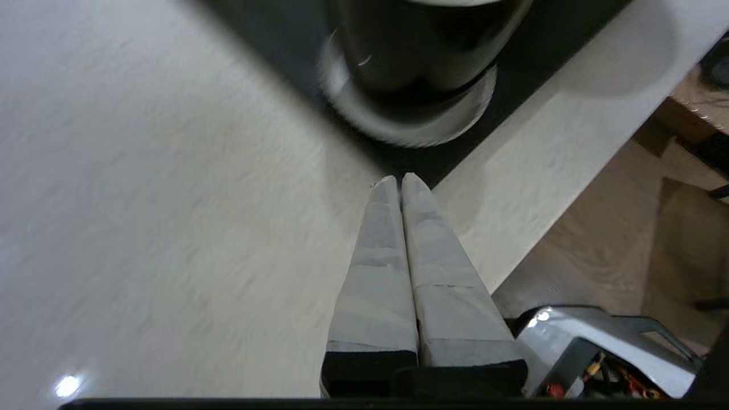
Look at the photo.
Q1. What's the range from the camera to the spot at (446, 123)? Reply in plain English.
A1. That's 8.8 inches.

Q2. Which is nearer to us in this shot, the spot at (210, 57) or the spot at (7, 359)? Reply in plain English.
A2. That's the spot at (7, 359).

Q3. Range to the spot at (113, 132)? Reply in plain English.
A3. 9.1 inches.

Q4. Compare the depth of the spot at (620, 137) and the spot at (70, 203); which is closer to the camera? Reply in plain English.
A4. Should be the spot at (70, 203).

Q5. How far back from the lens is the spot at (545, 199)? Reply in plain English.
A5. Its depth is about 9.0 inches.

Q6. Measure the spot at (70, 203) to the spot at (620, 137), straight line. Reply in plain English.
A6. I'd say 13.7 inches.

